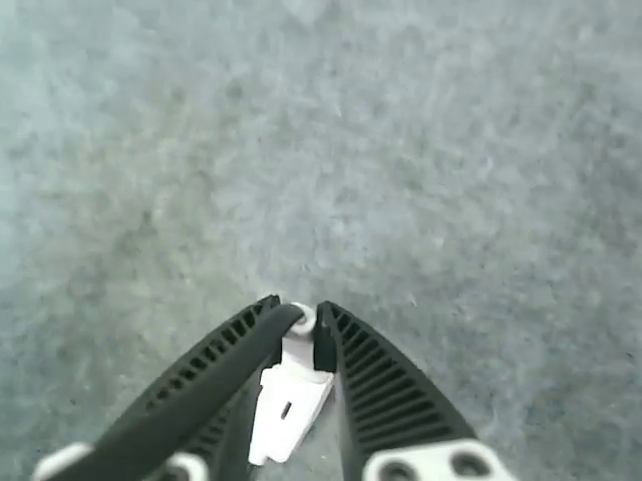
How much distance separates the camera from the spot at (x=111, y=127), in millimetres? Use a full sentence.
The estimated depth of the spot at (x=111, y=127) from the camera is 232mm.
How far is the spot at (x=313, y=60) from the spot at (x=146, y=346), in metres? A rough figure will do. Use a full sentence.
The 3D distance between the spot at (x=313, y=60) and the spot at (x=146, y=346) comes to 0.15m.
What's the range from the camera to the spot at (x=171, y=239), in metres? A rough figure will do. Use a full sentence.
The depth of the spot at (x=171, y=239) is 0.21m.
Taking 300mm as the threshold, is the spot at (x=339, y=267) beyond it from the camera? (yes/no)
no
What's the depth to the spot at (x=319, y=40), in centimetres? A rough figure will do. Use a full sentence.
The spot at (x=319, y=40) sits 22cm from the camera.
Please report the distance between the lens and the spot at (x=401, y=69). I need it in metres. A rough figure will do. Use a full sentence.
Looking through the camera, the spot at (x=401, y=69) is about 0.21m away.
